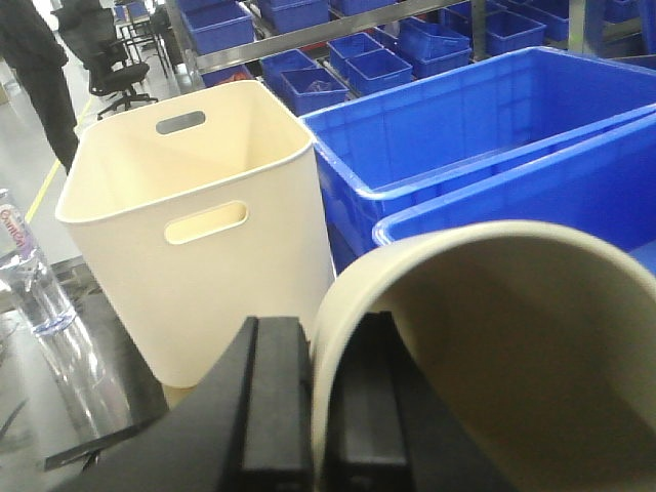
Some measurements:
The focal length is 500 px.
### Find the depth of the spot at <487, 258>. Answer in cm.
It's roughly 14.5 cm from the lens.

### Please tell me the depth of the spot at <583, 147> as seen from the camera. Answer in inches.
About 19.3 in.

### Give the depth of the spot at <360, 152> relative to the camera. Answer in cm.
78.3 cm from the camera.

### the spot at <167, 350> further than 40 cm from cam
yep

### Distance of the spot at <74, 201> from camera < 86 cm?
yep

